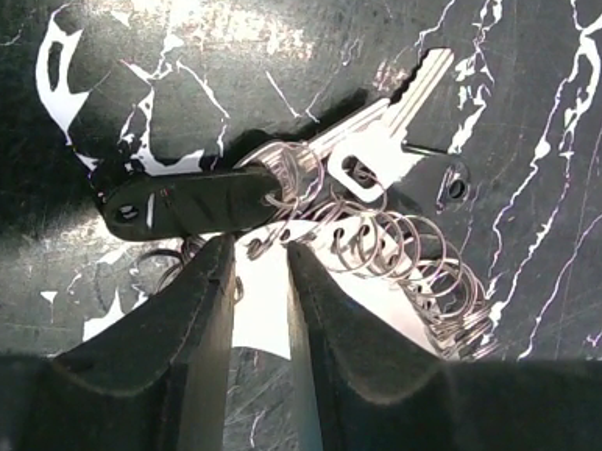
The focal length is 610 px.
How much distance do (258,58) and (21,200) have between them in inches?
2.76

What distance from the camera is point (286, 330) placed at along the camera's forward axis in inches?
7.96

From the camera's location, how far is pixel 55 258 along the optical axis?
0.157 m

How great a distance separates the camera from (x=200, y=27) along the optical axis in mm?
148

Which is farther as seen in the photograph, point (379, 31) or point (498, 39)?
point (498, 39)

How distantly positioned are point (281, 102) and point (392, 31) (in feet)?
0.129

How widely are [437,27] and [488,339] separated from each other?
5.39 inches

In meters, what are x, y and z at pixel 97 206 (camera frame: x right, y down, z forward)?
(-0.053, -0.005, 0.156)

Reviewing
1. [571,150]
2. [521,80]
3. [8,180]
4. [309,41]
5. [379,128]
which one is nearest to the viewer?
[8,180]

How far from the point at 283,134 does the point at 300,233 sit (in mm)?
31

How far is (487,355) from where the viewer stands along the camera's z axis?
26.4 cm

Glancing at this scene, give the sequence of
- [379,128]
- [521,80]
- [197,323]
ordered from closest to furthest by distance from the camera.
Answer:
[197,323], [379,128], [521,80]

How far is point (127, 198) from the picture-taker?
153 millimetres

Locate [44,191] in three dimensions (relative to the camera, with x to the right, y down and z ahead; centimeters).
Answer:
(-6.4, -0.8, 14.8)

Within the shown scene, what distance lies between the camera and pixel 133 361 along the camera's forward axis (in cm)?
7.5

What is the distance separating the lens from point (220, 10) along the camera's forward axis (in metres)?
0.149

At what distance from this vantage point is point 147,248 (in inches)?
6.62

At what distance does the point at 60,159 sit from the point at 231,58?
0.165 ft

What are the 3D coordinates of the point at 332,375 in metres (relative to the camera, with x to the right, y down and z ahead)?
(0.004, 0.018, 0.076)

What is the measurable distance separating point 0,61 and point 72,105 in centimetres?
1.9

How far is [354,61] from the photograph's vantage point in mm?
173

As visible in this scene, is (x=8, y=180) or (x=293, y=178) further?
(x=293, y=178)

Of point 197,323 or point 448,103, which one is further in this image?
point 448,103
